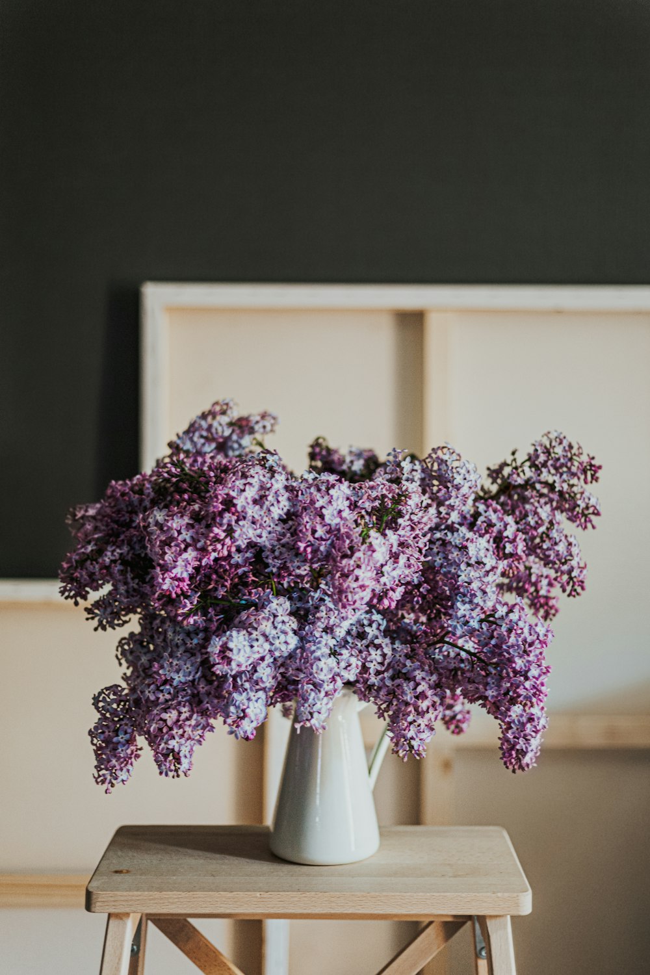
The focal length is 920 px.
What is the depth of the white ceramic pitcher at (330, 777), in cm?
111.2
